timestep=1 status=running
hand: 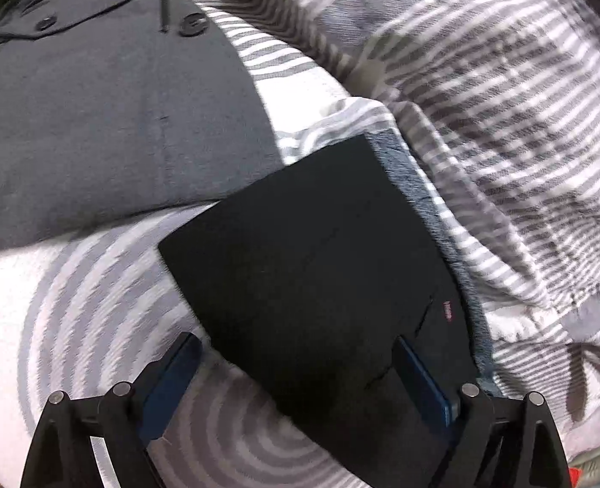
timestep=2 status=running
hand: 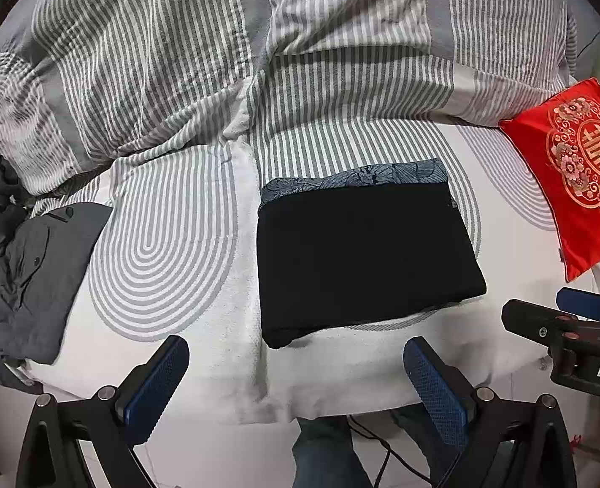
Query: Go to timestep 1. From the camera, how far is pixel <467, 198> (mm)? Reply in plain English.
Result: Roughly 222 mm.
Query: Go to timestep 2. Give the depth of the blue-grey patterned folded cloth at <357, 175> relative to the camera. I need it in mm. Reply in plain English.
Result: I'd estimate 315 mm.
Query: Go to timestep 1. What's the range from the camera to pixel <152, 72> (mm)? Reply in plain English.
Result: 124 mm.
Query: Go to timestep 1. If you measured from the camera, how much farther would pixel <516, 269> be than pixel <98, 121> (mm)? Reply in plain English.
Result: Pixel <516, 269> sits 125 mm further back.
